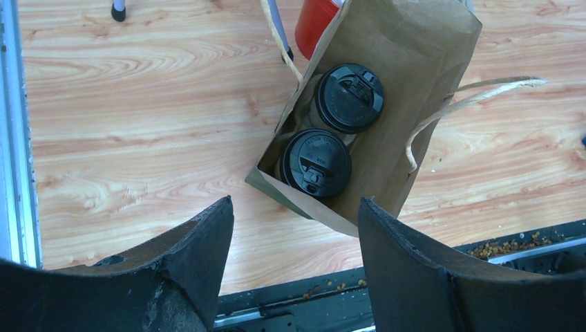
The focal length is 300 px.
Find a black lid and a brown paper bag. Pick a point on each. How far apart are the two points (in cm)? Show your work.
Black lid: at (316, 162), depth: about 35.2 cm
Brown paper bag: at (410, 38), depth: about 30.9 cm
Gap across the image: about 16.0 cm
Depth gap = 35.2 - 30.9 = 4.3 cm
Distance = sqrt(gap across the image^2 + depth gap^2) = sqrt(16.0^2 + 4.3^2) = 16.6 cm
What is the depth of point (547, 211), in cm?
56.4
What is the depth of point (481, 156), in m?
0.55
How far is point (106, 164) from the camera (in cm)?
44.0
